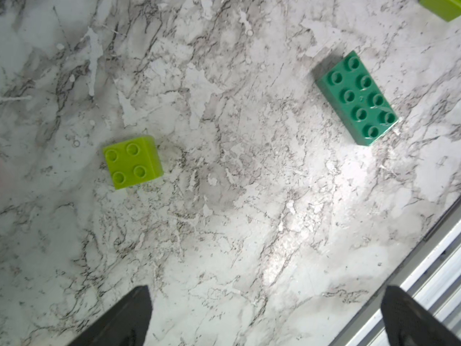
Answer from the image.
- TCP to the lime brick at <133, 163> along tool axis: 4 in
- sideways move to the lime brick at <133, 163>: left: 4 in
